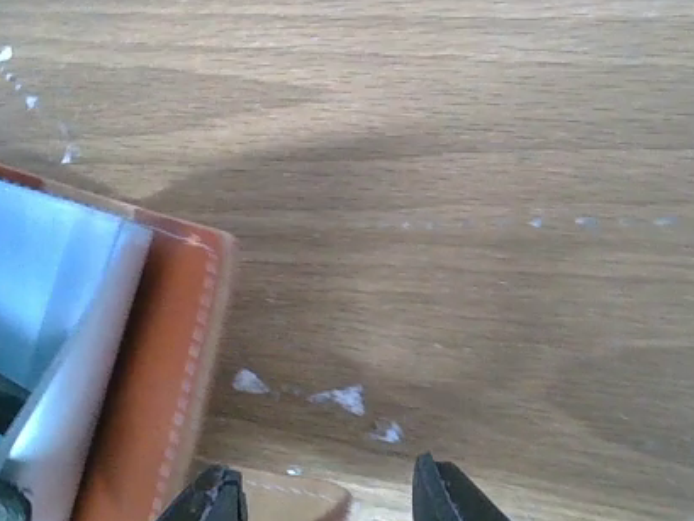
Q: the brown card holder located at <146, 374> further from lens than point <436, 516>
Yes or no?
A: yes
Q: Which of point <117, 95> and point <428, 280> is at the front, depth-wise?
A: Going with point <428, 280>.
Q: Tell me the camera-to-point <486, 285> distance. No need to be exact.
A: Depth: 15 cm.
